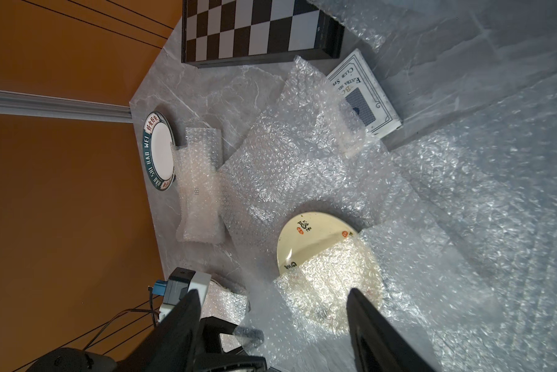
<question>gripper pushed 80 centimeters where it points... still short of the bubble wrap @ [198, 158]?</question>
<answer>no</answer>
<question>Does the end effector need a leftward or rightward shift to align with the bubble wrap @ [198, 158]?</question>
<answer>left</answer>
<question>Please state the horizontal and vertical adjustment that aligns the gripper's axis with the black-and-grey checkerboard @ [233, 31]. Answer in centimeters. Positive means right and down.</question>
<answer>(-6.4, -13.8)</answer>
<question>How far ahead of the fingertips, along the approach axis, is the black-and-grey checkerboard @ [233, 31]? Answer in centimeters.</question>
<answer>31.5</answer>
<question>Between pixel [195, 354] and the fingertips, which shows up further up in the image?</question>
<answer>the fingertips</answer>
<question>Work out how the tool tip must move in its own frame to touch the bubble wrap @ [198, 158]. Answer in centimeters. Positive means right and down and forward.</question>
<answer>(-15.2, 5.5, 32.2)</answer>
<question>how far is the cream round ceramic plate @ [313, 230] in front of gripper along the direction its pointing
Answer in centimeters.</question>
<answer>18.0</answer>
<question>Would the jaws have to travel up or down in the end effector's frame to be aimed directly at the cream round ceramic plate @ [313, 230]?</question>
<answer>down</answer>
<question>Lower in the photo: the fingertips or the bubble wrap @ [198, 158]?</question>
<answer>the fingertips</answer>
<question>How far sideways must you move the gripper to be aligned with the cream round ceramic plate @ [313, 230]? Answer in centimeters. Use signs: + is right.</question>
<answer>5.6</answer>
